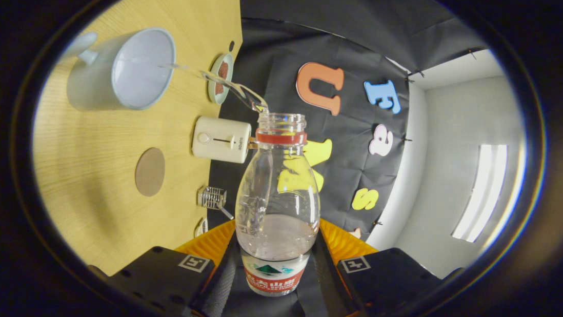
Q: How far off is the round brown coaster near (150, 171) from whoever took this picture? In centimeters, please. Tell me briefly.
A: Close to 21 cm.
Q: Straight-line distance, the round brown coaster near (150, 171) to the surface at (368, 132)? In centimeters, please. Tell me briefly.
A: That's roughly 114 cm.
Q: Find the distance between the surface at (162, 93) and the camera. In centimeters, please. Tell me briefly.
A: It's roughly 20 cm from the lens.
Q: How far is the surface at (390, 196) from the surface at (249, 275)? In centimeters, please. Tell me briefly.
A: Somewhere around 155 cm.
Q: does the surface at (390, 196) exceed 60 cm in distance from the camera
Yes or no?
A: Yes
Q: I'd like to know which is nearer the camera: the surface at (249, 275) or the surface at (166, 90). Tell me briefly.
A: Closer: the surface at (249, 275)
